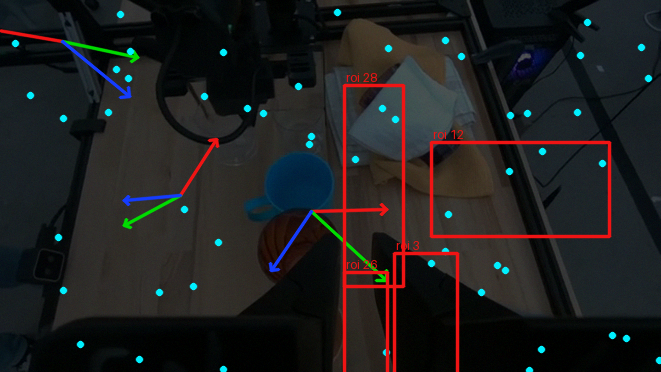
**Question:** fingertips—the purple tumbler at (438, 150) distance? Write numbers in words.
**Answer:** Seventeen inches.

